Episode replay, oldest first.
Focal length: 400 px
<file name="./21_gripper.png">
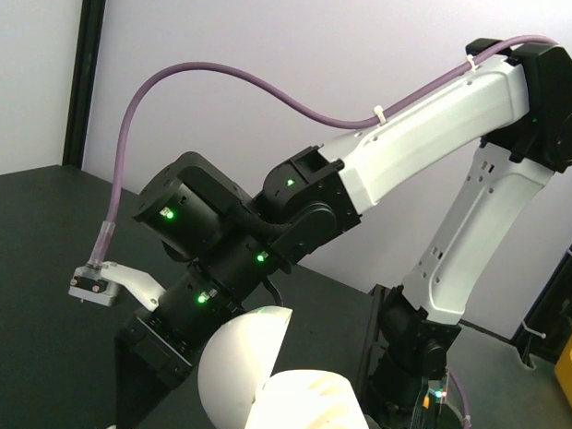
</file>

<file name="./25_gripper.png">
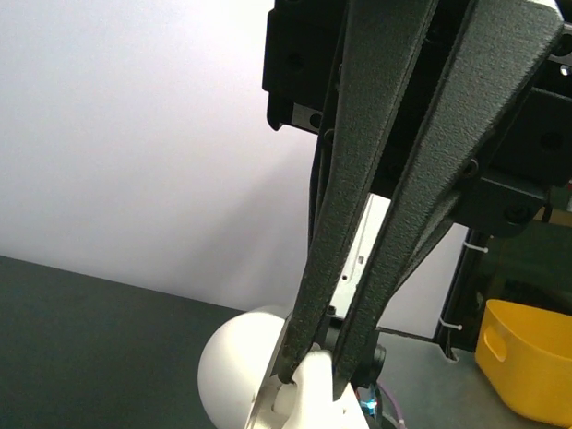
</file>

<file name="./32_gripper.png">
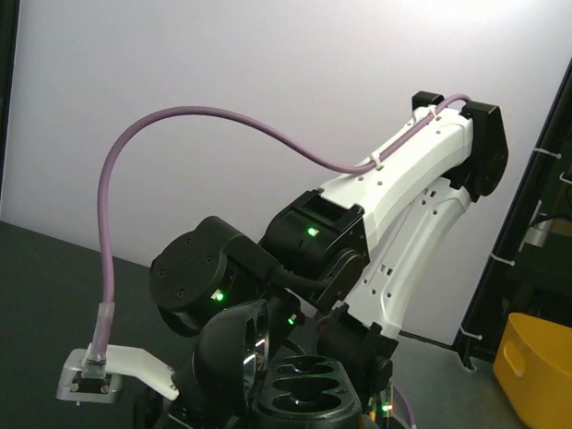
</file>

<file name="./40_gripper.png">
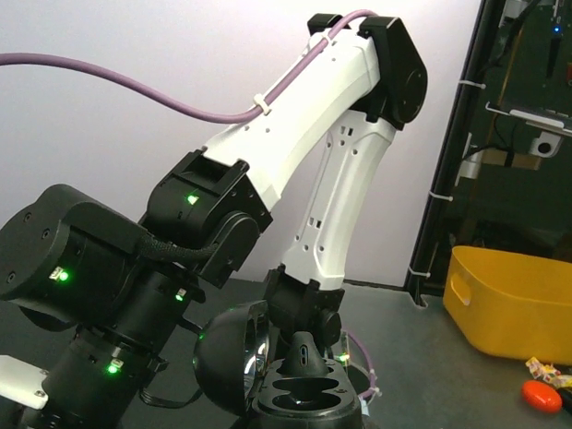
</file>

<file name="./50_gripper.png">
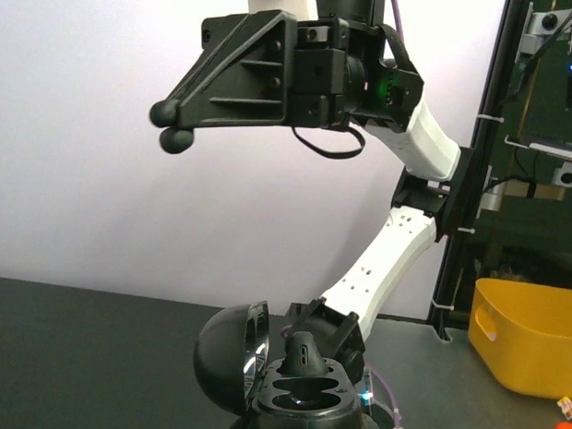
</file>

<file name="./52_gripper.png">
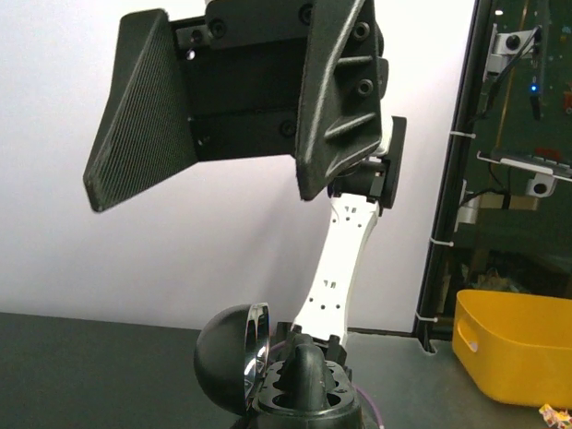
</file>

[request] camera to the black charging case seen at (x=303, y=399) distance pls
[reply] 7.8 cm.
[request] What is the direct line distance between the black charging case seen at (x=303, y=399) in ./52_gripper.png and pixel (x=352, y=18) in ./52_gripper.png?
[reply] 11.9 cm.
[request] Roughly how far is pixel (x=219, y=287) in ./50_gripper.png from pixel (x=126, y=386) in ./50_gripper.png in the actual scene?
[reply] 27.4 cm.
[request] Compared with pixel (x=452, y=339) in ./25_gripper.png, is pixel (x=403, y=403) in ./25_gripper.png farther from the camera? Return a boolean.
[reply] False
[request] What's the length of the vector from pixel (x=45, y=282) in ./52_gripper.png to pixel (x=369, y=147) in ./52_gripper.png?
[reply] 78.9 cm.
